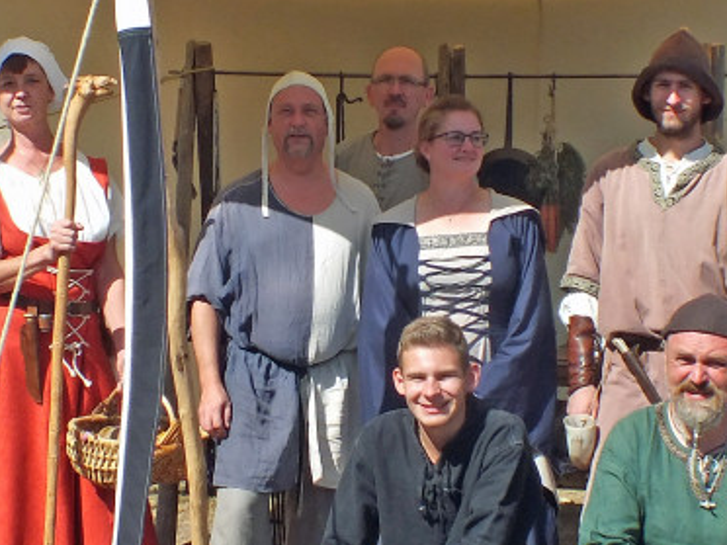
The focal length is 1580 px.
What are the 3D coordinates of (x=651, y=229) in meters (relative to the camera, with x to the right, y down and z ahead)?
(0.68, -0.10, 3.71)

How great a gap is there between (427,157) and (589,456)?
2.76 ft

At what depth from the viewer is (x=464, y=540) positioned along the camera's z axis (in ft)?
10.8

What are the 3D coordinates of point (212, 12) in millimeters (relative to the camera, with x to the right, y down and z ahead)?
(-564, -966, 5938)

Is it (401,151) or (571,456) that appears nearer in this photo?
(571,456)

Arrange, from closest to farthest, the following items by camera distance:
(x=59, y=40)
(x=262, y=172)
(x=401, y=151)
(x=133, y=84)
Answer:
(x=133, y=84) → (x=262, y=172) → (x=401, y=151) → (x=59, y=40)

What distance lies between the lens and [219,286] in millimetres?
3911

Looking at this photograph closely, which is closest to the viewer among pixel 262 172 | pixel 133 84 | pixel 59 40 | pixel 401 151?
pixel 133 84

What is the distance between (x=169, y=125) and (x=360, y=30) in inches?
32.5

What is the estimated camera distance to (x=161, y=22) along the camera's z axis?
592 cm

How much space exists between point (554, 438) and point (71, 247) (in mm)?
1246

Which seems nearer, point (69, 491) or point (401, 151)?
point (69, 491)

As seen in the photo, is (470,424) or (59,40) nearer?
(470,424)

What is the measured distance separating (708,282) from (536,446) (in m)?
0.55

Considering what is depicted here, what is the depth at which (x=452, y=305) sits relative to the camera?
3777mm

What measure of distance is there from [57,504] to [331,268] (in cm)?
89

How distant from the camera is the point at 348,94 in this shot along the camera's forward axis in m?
6.26

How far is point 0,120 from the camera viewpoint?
19.5 feet

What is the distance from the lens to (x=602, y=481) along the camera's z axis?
10.7 ft

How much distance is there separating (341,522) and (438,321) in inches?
19.1

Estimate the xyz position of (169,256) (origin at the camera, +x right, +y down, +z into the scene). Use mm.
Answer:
(-446, -35, 3621)

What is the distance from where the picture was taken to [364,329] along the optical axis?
3795mm

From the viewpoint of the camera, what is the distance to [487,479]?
3.32 metres
